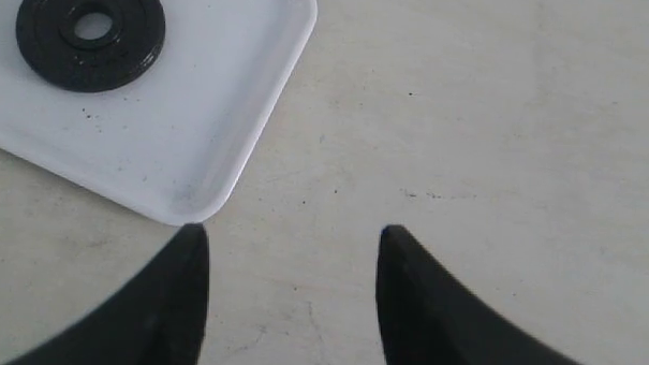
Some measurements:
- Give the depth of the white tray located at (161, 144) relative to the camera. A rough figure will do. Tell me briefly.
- Close to 336 millimeters.
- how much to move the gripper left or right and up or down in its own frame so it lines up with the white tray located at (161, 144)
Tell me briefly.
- Shift 88 millimeters to the left and 60 millimeters down.
